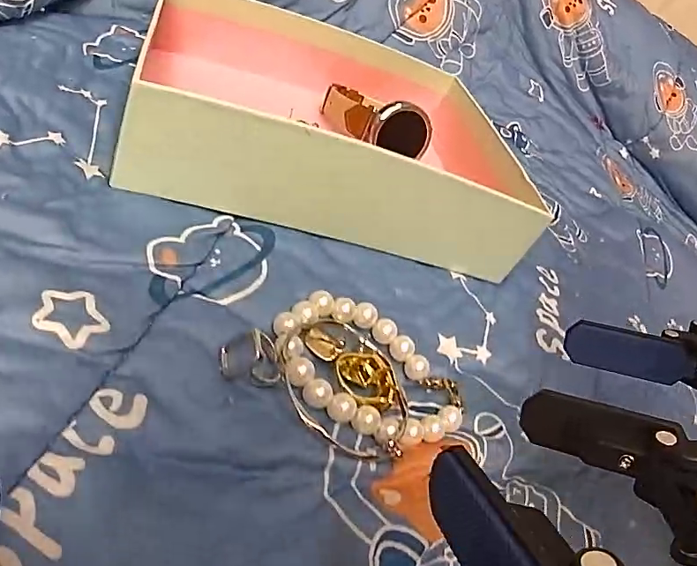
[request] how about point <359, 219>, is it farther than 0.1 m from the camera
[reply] yes
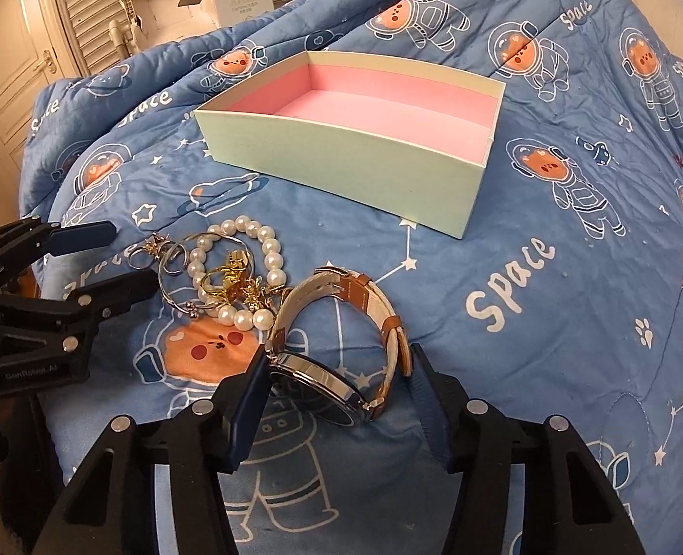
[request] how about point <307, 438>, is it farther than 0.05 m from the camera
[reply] yes
